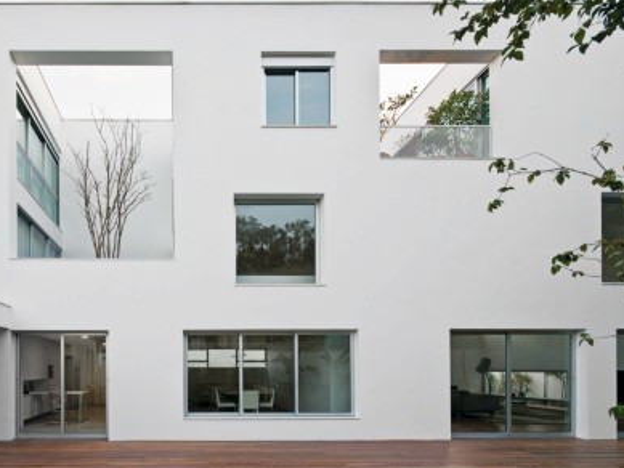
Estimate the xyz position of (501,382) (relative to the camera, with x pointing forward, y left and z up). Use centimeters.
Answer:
(1210, -319, -251)

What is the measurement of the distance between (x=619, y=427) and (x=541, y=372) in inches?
62.4

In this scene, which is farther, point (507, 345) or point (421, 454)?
point (507, 345)

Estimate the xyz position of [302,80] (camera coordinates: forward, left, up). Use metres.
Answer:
(12.11, 0.18, 2.66)

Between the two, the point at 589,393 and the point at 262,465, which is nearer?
the point at 262,465

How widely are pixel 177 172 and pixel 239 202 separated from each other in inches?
47.0

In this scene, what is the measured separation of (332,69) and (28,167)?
616 centimetres

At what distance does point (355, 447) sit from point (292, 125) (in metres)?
5.32

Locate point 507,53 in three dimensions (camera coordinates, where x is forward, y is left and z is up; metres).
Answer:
(5.54, -1.51, 1.40)

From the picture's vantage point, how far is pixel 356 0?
11805mm

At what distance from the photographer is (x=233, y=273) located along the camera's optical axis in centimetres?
1156

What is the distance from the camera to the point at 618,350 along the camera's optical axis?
40.6 ft

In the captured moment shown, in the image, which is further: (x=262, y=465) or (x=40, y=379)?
(x=40, y=379)

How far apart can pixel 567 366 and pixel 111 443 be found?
7738mm

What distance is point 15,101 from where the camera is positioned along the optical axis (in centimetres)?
1159

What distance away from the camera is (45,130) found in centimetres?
1504

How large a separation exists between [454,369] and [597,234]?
3356mm

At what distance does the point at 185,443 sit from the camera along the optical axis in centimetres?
1097

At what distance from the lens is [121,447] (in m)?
10.4

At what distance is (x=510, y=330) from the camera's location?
1213 cm

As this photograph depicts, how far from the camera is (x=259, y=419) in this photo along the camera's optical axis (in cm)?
1135
